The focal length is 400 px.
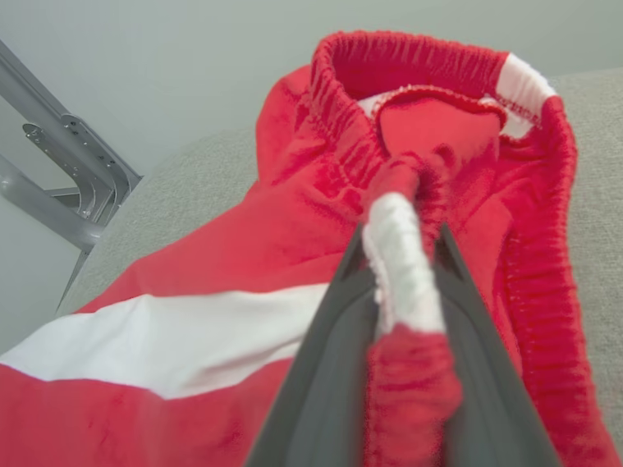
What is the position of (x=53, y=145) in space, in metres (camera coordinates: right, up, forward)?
(-0.382, 0.134, 0.656)

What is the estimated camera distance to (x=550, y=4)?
1.406 feet

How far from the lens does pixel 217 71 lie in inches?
22.36

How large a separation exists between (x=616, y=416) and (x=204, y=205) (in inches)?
9.66

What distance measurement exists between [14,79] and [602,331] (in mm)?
726

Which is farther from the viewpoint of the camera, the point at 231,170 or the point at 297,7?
the point at 297,7

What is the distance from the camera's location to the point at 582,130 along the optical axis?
20.0 cm

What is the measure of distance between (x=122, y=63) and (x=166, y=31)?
0.286 ft

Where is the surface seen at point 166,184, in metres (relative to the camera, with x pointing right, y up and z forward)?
(-0.106, 0.038, 0.318)

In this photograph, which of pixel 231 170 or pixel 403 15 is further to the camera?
pixel 403 15

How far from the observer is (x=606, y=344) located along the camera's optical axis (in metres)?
0.139

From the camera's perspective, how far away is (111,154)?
710mm

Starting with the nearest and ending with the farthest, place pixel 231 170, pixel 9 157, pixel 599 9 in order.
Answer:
pixel 231 170 → pixel 599 9 → pixel 9 157

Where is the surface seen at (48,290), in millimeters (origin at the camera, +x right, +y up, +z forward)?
(-362, -77, 630)

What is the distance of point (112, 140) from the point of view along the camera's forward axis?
2.270ft

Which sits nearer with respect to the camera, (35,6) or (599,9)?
(599,9)

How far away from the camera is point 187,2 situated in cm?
49.2

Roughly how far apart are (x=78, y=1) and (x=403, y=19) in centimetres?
39.4

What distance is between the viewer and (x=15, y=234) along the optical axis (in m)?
0.594

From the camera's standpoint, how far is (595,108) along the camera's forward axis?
0.207 m

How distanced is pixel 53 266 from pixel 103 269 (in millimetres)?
424

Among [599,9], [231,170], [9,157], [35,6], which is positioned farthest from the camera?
[9,157]

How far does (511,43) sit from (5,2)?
629 millimetres
